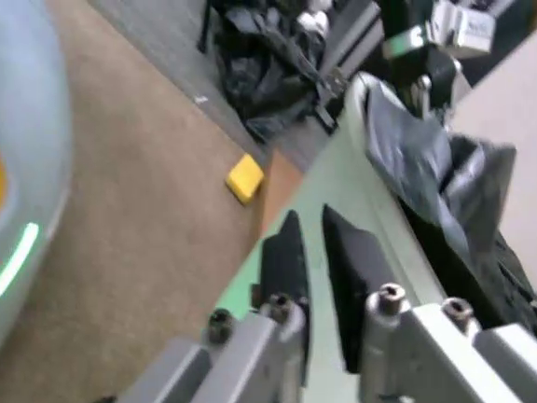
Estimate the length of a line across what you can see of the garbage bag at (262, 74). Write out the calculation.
Physical size ~ 30.1 cm
Opposite edges: (219, 73), (319, 76)
Size in pixels = sqrt((319 - 219)**2 + (76 - 73)**2) = 100 px
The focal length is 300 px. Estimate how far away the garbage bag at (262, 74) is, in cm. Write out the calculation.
Distance = focal length * physical size / size in pixels = 300 * 30.1 / 100 = 90.3 cm
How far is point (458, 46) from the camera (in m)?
0.275
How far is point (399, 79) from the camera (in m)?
0.282
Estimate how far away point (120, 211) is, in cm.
51.3
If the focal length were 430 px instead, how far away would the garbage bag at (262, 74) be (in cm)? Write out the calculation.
Distance = focal length * physical size / size in pixels = 430 * 30.1 / 100 = 129.4 cm
